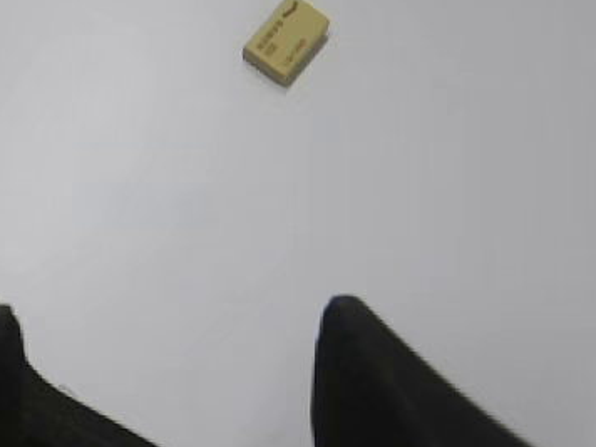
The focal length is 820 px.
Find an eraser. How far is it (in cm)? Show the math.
Position in the image: (288, 41)
Opposite edges: (262, 73), (313, 7)
Size in pixels = sqrt((313 - 262)^2 + (73 - 7)^2) = 83 px
Physical size: about 3.4 cm
Distance = focal length * physical size / size in pixels = 820 * 3.4 / 83 = 33.6 cm
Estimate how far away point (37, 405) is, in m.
0.96
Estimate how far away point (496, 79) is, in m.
0.34
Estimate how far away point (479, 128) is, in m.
0.33
